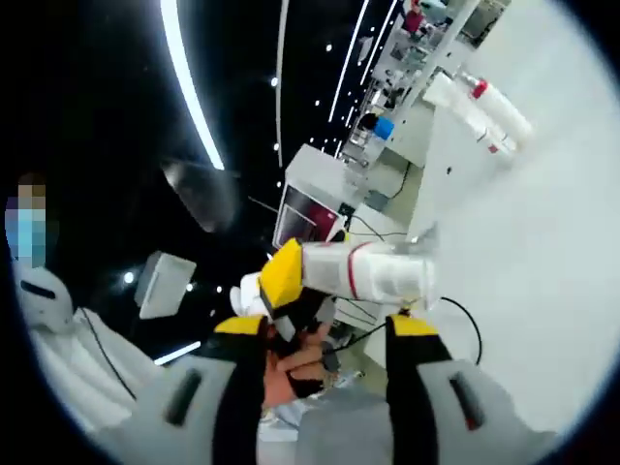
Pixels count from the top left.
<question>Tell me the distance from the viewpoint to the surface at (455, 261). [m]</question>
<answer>~0.299 m</answer>
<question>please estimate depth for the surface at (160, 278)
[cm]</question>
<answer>~183.3 cm</answer>
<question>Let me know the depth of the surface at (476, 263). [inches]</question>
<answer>~9.6 in</answer>
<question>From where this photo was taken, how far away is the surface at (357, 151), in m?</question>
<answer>~5.166 m</answer>
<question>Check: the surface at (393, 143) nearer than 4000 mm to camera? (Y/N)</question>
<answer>Y</answer>
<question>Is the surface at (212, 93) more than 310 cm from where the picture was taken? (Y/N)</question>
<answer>N</answer>
